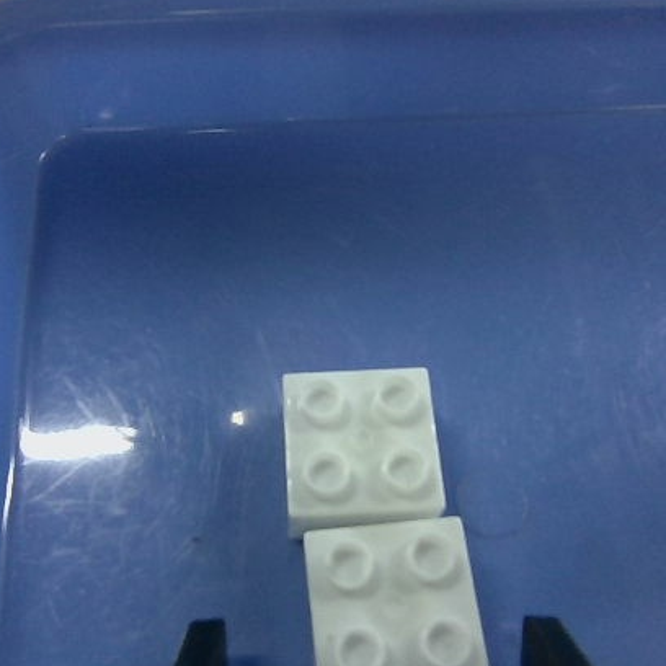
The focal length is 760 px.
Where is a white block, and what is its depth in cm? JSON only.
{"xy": [395, 616], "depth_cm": 14.6}
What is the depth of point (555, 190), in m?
0.211
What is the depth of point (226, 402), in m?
0.184
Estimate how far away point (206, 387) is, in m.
0.185
